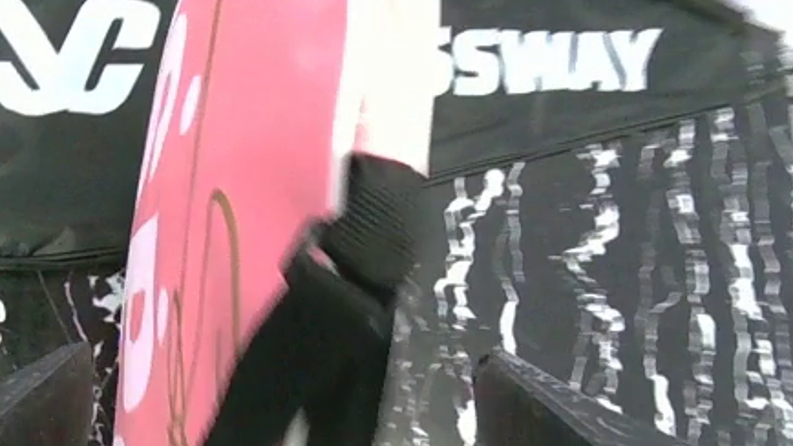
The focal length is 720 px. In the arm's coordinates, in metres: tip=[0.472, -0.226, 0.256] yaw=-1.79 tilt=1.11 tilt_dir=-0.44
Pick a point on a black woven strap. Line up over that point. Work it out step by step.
Black woven strap: at (327, 329)
Where the gripper would land: (89, 392)
Error right in the picture ≈ -0.012 m (measured parallel to the ground, though from here the point appears right of the landing spot)
Error up in the picture ≈ 0.002 m
Picture right, in the arm's axes = (cos(yaw), sin(yaw)) = (cos(-1.79), sin(-1.79)) = (-0.217, -0.976)
Picture up, in the arm's axes = (-sin(yaw), cos(yaw)) = (0.976, -0.217)
Move = error right · picture right + error up · picture up = -0.012 · (-0.217, -0.976) + 0.002 · (0.976, -0.217) = (0.005, 0.011) m
New position = tip + move = (0.472, -0.226) + (0.005, 0.011) = (0.477, -0.215) m
Distance to move = √(0.005² + 0.011²) = 0.012 m
Already lined up (within 0.02 m)? 0.012 < 0.02, so yes
